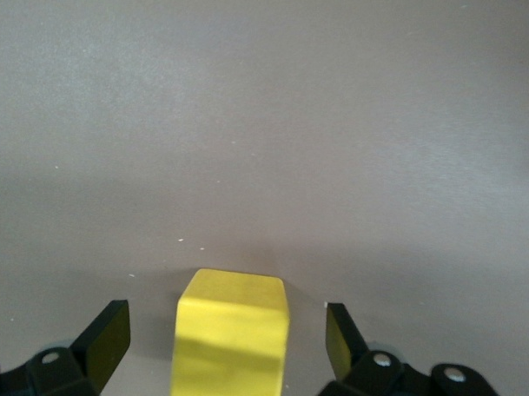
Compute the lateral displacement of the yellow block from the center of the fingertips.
Right: 0.2 centimetres
